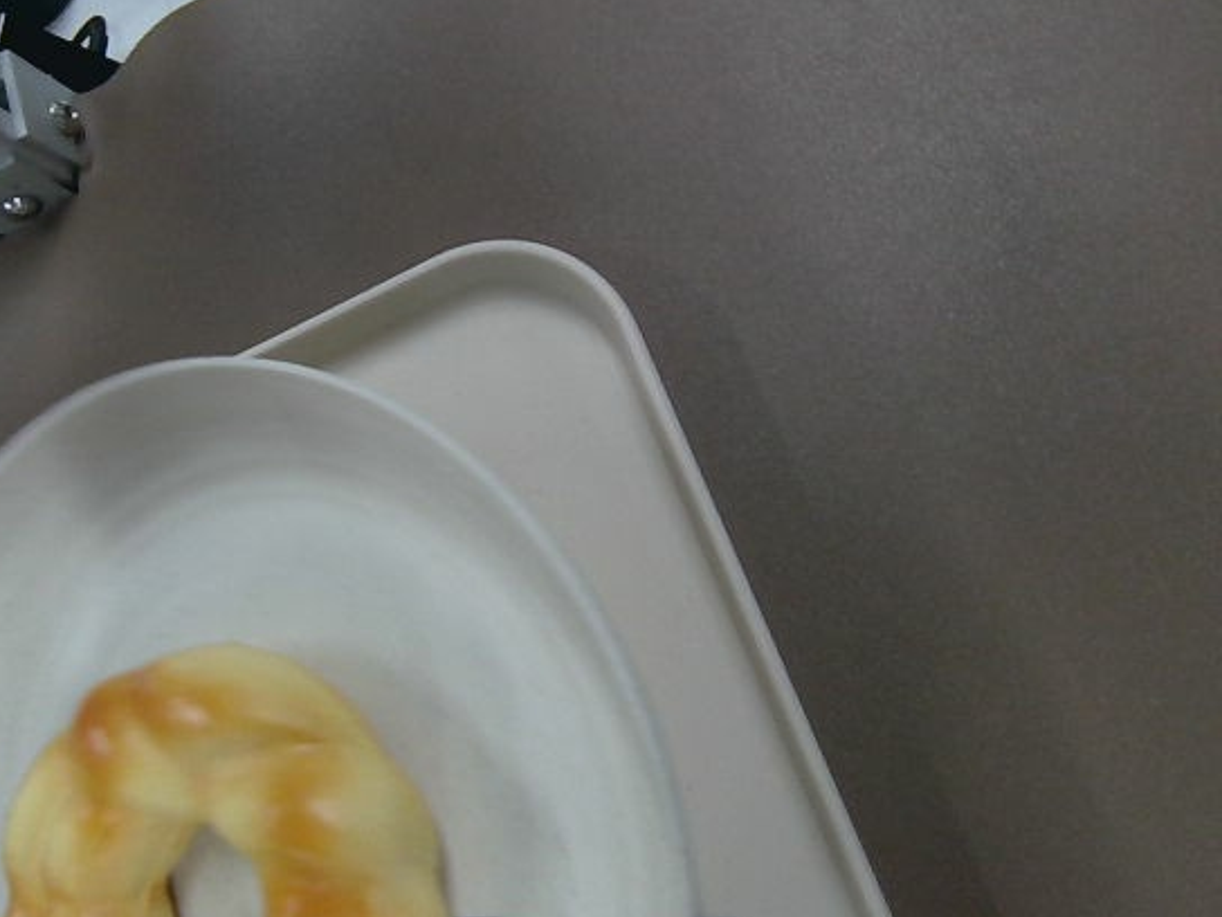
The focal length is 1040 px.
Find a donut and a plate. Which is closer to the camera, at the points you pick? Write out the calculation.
Donut: at (230, 740), depth ~ 18.3 cm
Plate: at (266, 504), depth ~ 21.8 cm
Comparison: 18.3 < 21.8
Closer: donut
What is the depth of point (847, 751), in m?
0.197
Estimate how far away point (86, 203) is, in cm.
27.7
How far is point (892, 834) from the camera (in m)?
0.192
